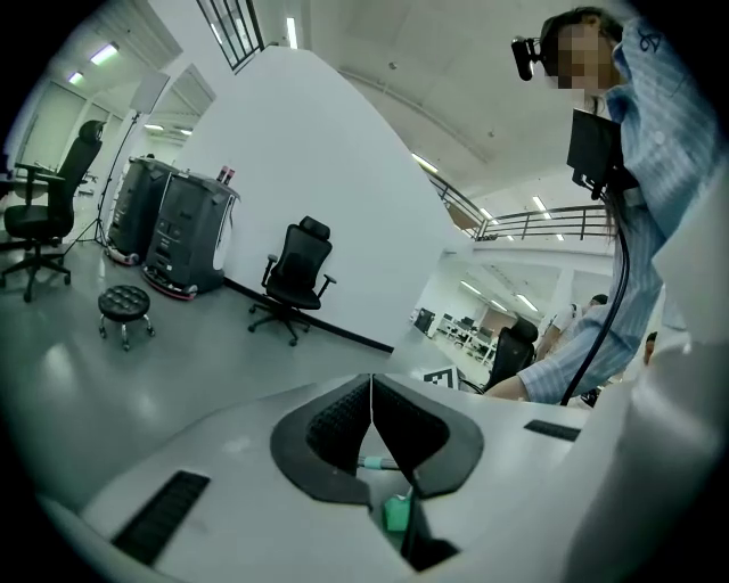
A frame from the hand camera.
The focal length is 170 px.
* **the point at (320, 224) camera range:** 1.75 metres
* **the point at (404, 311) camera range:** 2.28 metres
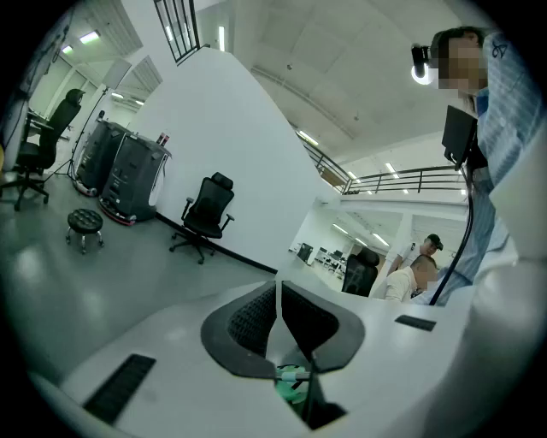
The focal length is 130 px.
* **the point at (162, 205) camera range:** 1.68 metres
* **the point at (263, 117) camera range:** 1.86 metres
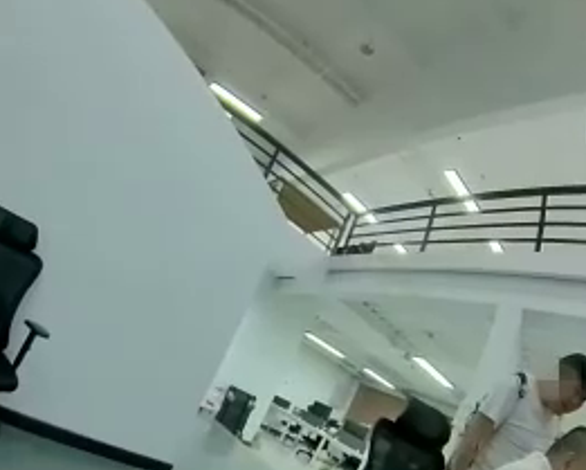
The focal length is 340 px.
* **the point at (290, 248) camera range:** 4.46 metres
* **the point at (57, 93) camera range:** 1.65 metres
